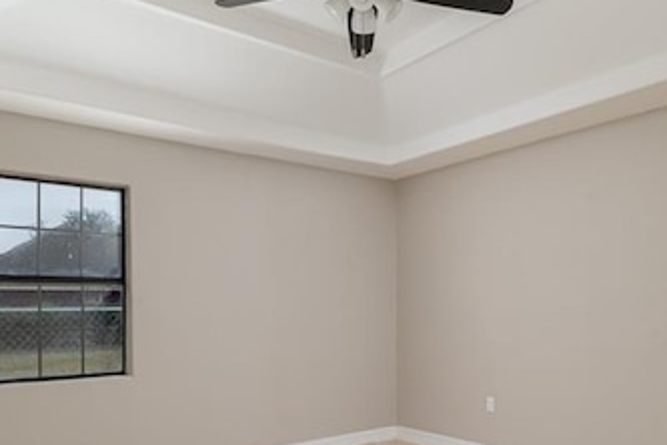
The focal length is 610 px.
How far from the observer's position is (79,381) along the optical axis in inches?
162

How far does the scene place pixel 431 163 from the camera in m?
5.21

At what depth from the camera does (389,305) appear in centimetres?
567

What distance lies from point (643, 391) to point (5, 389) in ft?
13.1

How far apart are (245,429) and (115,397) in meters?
1.02

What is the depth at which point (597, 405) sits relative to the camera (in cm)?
387

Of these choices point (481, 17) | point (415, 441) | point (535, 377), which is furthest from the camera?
point (415, 441)

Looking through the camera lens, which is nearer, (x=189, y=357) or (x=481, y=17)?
(x=481, y=17)

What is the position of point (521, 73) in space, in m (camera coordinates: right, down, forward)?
(1.20, -0.93, 3.90)

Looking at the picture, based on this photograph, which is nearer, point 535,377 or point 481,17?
point 481,17

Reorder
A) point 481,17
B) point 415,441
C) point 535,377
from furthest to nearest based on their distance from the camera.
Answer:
point 415,441
point 535,377
point 481,17

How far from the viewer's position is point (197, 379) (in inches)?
179

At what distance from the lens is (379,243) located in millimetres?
5688

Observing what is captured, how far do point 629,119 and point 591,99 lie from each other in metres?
0.43

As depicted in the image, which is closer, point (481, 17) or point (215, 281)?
point (481, 17)

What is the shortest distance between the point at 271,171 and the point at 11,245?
1.91 metres

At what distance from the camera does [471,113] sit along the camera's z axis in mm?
4463

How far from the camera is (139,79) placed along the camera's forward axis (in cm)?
408

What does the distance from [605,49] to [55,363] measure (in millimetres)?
3926

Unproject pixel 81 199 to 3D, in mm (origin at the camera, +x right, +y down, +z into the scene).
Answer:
(-1676, -126, 4403)

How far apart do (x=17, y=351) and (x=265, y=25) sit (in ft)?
8.38

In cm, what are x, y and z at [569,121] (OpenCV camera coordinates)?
(158, -66, 405)

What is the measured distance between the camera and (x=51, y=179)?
4.28 m
